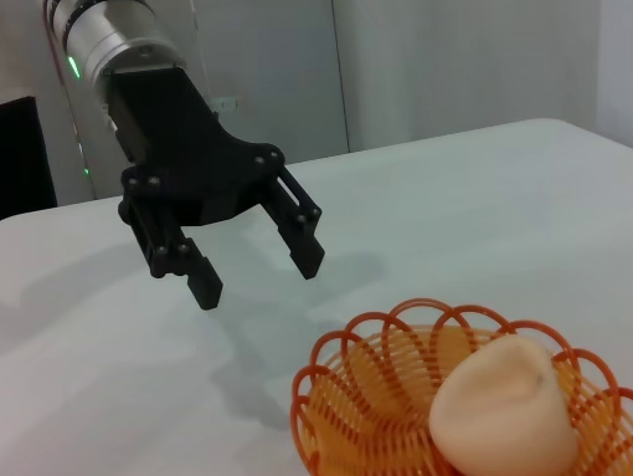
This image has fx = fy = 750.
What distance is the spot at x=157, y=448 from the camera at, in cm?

I'd say 38.9 cm.

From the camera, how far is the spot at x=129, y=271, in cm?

Estimated at 58.4 cm.

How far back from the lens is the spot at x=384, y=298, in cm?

The camera is 50.9 cm from the spot at x=384, y=298.

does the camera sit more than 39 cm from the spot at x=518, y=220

Yep.

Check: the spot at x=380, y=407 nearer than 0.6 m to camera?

Yep.

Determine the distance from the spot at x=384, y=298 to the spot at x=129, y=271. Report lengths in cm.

Roughly 20.4 cm.

